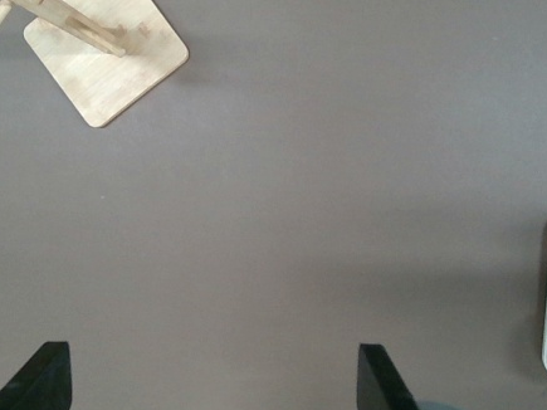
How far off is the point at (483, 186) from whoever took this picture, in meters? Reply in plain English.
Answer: In this image, the depth of the point at (483, 186) is roughly 0.624 metres.
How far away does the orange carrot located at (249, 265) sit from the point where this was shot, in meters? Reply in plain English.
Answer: I don't see the orange carrot anywhere in the frame.
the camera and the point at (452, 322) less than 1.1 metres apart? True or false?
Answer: true
